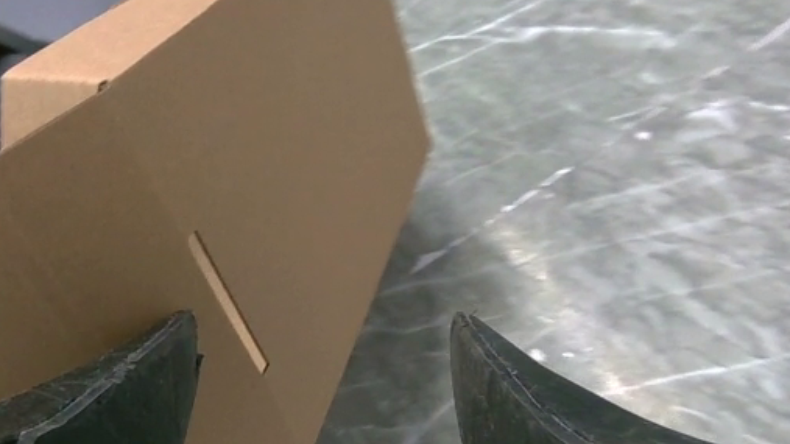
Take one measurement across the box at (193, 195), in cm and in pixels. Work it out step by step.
Physical size ≈ 13.7 cm
Endpoints: (44, 50), (349, 348)
Size in pixels = sqrt((349 - 44)^2 + (348 - 50)^2) = 426 px
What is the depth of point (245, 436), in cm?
17.7
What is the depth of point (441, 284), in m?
0.352
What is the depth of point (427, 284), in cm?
35.6
